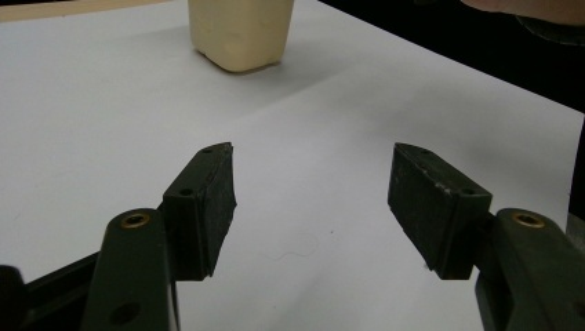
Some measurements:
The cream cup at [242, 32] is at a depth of 10.7 inches.
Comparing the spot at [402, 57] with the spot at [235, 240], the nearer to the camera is the spot at [235, 240].
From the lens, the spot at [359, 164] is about 9.4 inches away.
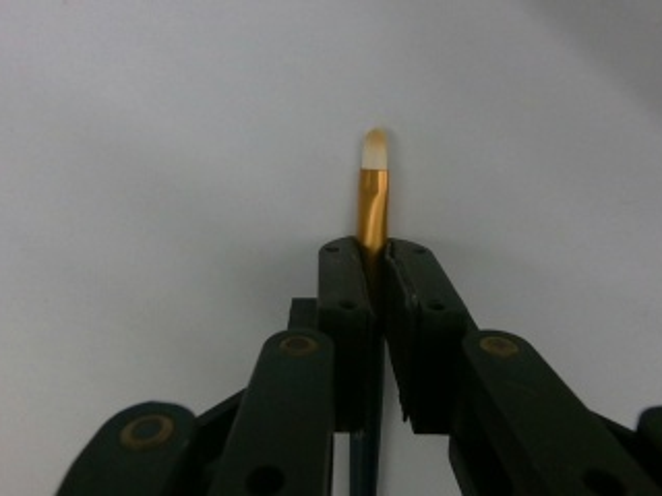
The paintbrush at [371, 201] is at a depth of 4.0 inches.
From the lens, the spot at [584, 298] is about 4.3 inches away.
